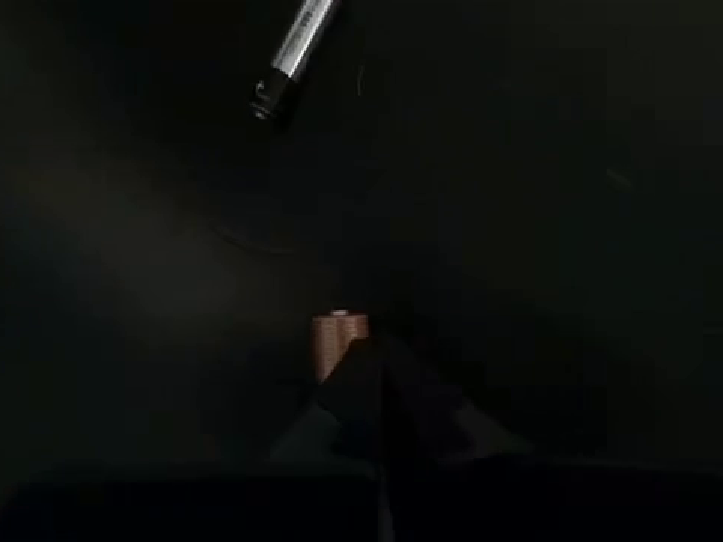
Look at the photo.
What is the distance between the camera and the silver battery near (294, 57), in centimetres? 13.8 centimetres
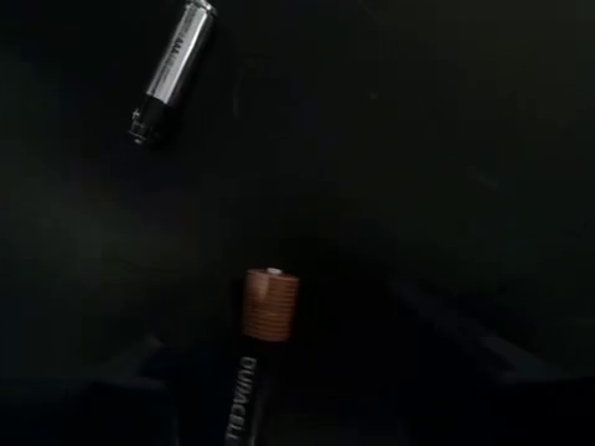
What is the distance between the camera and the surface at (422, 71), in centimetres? 10.4 centimetres
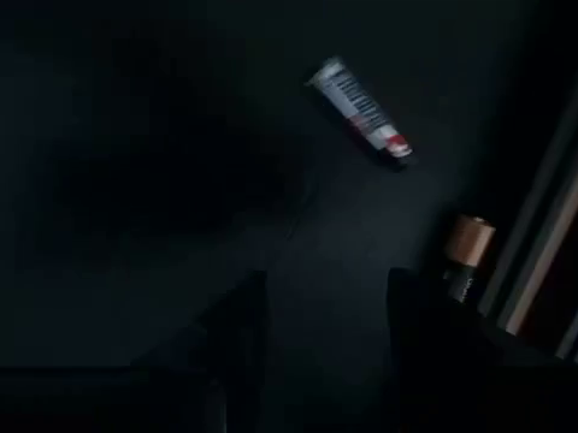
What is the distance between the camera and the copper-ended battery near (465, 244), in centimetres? 14.2 centimetres
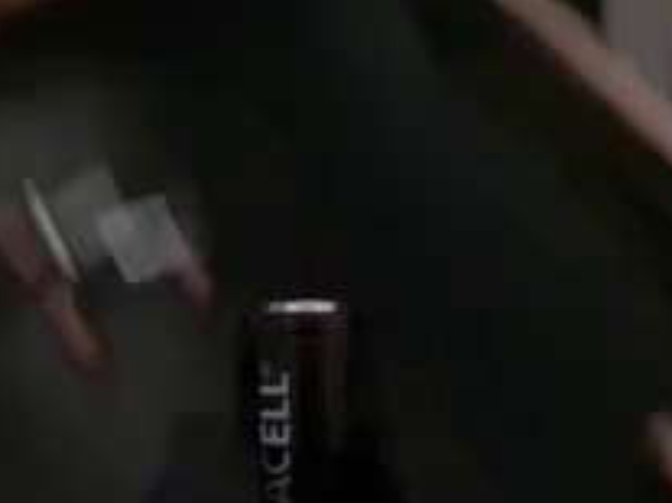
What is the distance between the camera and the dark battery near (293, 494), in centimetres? 8.9 centimetres
